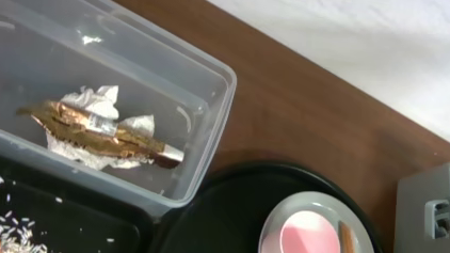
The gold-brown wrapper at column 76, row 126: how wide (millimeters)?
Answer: 40 millimeters.
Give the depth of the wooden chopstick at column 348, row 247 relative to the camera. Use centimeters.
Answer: 50.2 centimeters.
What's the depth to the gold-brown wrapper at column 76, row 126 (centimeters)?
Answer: 36.5 centimeters.
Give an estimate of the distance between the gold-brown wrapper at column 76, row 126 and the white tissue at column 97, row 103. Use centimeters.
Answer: 3.5 centimeters.
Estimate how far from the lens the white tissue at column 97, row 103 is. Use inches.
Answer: 15.0 inches.
